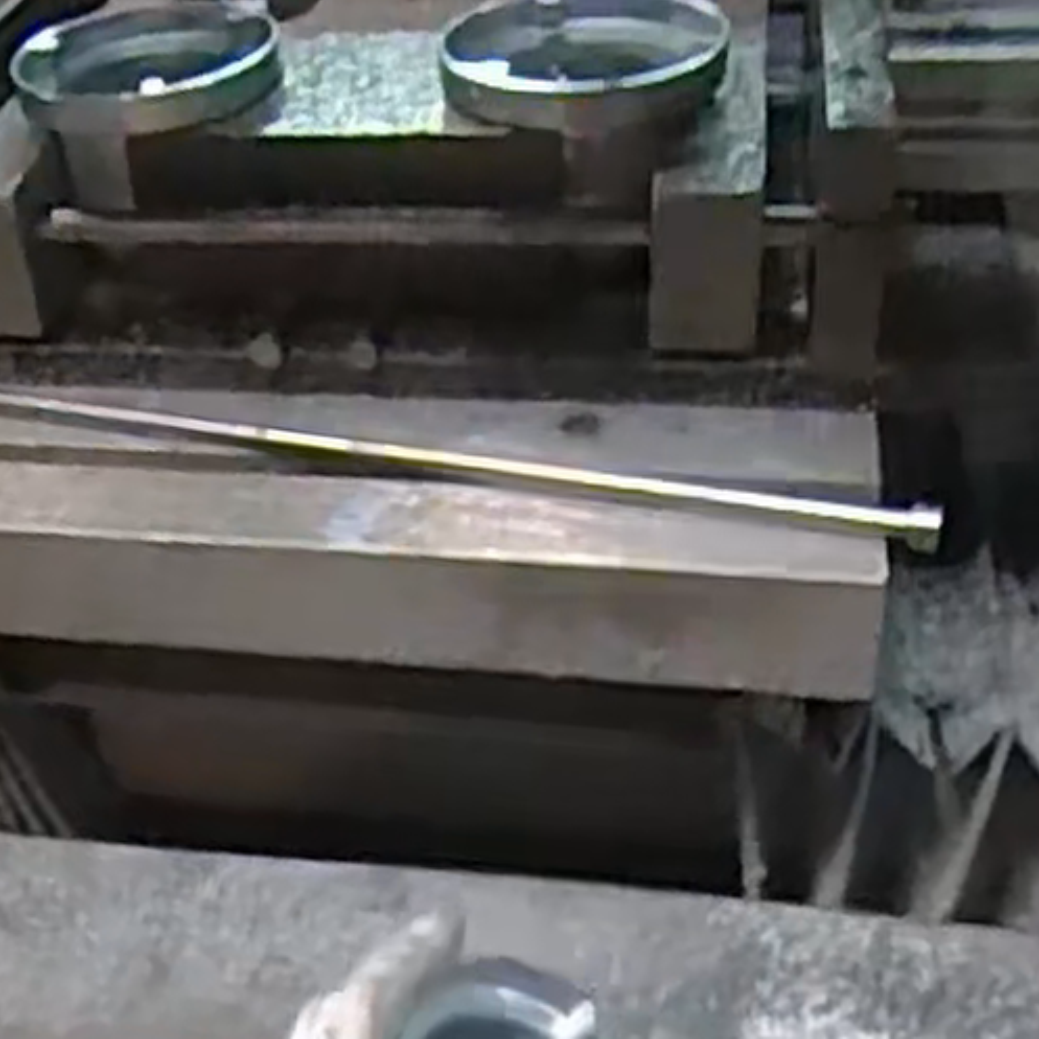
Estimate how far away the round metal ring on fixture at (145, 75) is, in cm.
55.9
